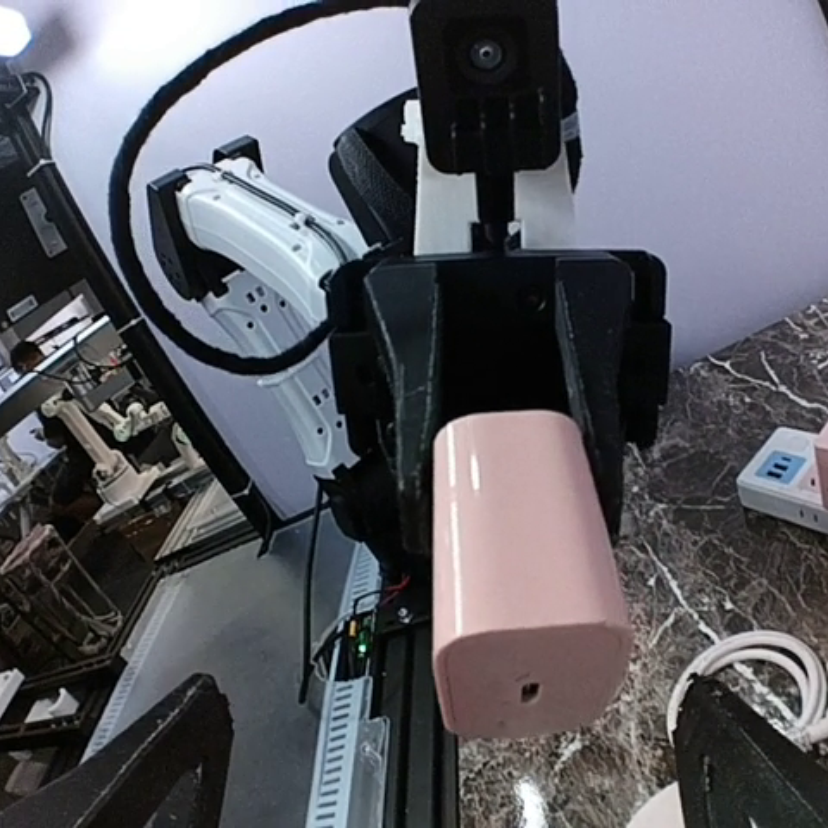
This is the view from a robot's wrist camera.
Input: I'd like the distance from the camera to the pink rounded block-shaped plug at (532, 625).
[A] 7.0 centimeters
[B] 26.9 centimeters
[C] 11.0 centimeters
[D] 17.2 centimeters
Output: A
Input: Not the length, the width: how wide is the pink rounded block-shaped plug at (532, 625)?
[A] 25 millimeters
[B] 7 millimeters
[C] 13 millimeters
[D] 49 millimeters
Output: A
